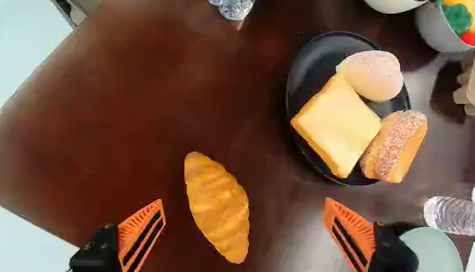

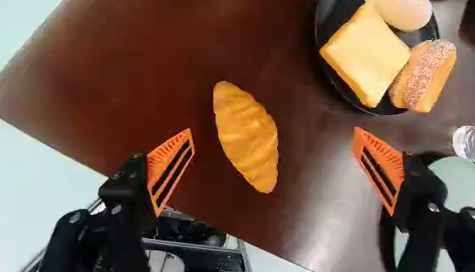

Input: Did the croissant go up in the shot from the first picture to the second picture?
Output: Yes.
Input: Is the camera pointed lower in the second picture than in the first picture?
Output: Yes.
